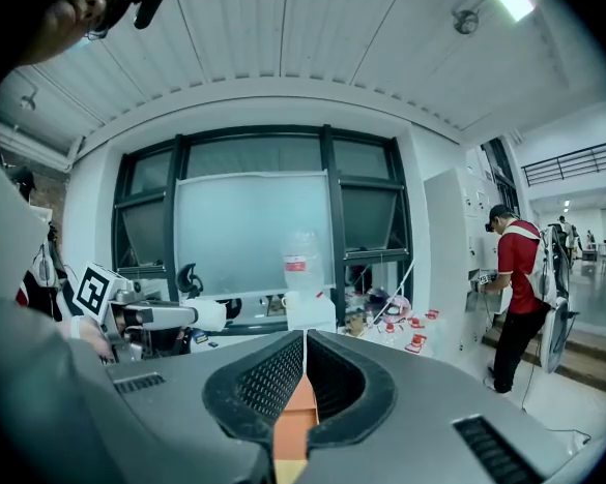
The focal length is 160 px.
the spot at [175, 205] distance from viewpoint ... 4 feet.
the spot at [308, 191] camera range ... 5 feet.
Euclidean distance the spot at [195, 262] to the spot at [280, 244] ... 3 feet.
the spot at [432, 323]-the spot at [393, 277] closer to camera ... The spot at [432, 323].
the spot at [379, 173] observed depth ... 6 feet.
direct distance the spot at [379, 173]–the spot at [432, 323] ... 6 feet.
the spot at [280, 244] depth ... 5 feet.
